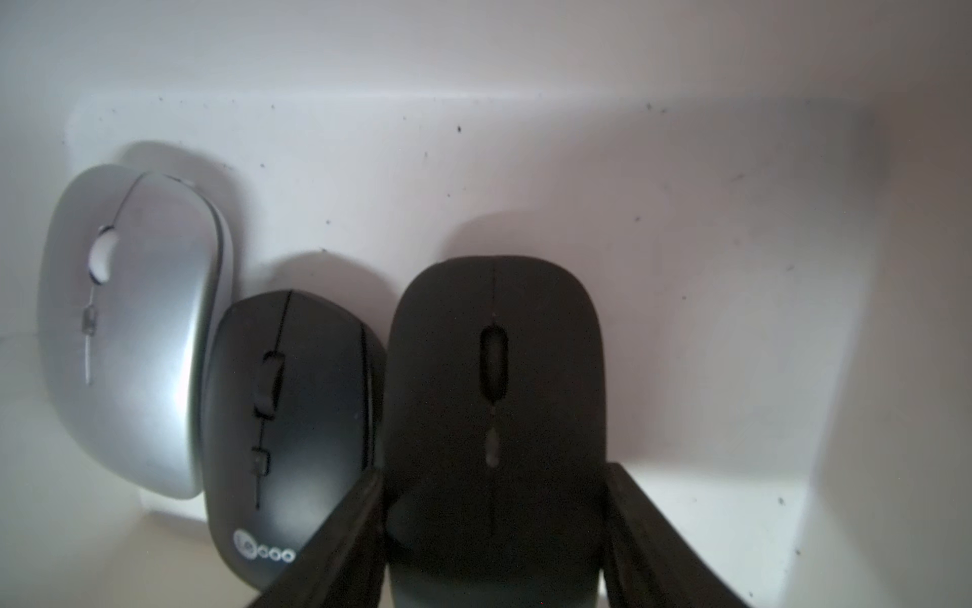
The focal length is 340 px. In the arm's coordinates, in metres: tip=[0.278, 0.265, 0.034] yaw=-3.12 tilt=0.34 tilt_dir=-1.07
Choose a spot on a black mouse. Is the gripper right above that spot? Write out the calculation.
Black mouse: at (494, 433)
Spot straight below the gripper: (489, 494)
Offset right in the image ≈ 0.003 m
Offset up in the image ≈ 0.024 m
Image right, in the arm's axes = (cos(yaw), sin(yaw)) = (cos(-3.12), sin(-3.12)) = (-1.000, -0.022)
Image up, in the arm's axes = (-sin(yaw), cos(yaw)) = (0.022, -1.000)
Move = offset right × image right + offset up × image up = 0.003 × (-1.000, -0.022) + 0.024 × (0.022, -1.000) = (-0.002, -0.024) m
New position = tip + move = (0.278, 0.265) + (-0.002, -0.024) = (0.276, 0.241) m
Length of the move = √((-0.002)² + (-0.024)²) = 0.024 m
Lined up (within 0.02 m)? 0.024 ≥ 0.02, so no
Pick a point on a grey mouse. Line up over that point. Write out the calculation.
Grey mouse: at (136, 267)
Spot straight below the gripper: (489, 494)
Offset right in the image ≈ -0.105 m
Offset up in the image ≈ 0.057 m
Image right, in the arm's axes = (cos(yaw), sin(yaw)) = (cos(-3.12), sin(-3.12)) = (-1.000, -0.022)
Image up, in the arm's axes = (-sin(yaw), cos(yaw)) = (0.022, -1.000)
Move = offset right × image right + offset up × image up = -0.105 × (-1.000, -0.022) + 0.057 × (0.022, -1.000) = (0.106, -0.055) m
New position = tip + move = (0.278, 0.265) + (0.106, -0.055) = (0.384, 0.210) m
Length of the move = √(0.106² + (-0.055)²) = 0.119 m
Already lined up (within 0.02 m)? 0.119 ≥ 0.02, so no
